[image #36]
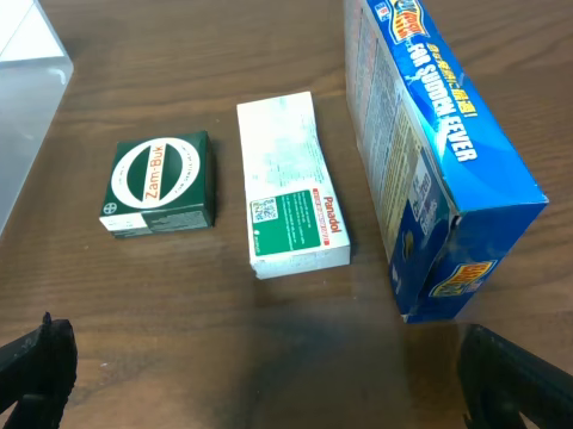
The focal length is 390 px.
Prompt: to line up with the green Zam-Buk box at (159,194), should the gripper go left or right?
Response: left

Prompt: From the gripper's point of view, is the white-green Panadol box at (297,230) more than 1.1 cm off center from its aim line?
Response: Yes.

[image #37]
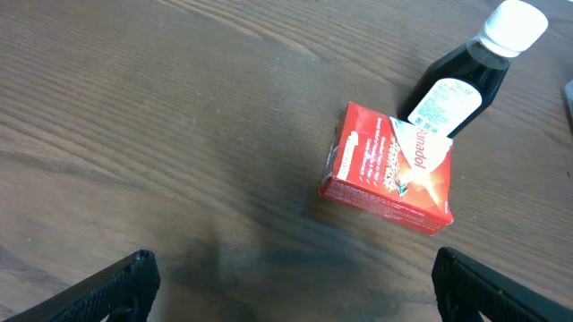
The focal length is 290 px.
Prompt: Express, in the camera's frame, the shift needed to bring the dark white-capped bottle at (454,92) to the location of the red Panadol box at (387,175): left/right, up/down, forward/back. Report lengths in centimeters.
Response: left by 5.5, then down by 5.9, then back by 1.6

